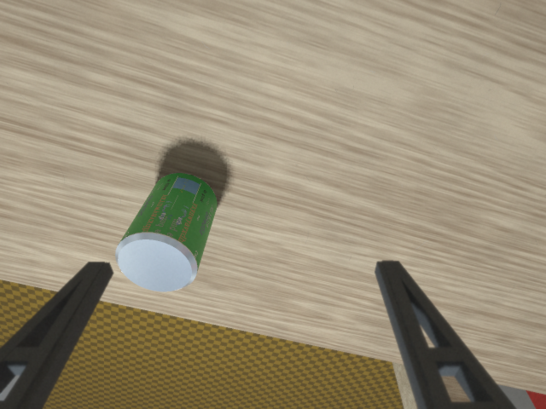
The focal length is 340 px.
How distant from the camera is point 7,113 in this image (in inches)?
13.46

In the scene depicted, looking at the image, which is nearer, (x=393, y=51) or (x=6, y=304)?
(x=393, y=51)

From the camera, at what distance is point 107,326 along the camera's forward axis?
2.044 meters

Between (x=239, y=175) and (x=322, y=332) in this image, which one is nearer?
(x=239, y=175)

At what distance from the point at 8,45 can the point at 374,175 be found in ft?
1.216

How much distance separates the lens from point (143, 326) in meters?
2.028

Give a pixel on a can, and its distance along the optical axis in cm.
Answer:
(168, 233), 28.9 cm

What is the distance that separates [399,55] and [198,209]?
0.764 ft

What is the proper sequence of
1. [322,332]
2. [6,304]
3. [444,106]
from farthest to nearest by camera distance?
[6,304], [322,332], [444,106]

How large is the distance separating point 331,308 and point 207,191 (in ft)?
0.860

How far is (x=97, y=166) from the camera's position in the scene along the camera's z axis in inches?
14.69

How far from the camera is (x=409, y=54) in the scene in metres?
0.294

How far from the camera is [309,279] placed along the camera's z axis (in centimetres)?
46.3

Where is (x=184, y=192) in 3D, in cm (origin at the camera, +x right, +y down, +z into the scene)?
(-8.9, -1.3, 34.1)

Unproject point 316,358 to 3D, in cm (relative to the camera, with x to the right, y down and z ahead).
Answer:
(27.9, 97.8, 214.3)

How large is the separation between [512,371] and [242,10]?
684mm

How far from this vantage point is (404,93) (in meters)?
0.313

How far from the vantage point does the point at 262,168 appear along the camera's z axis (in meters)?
0.365
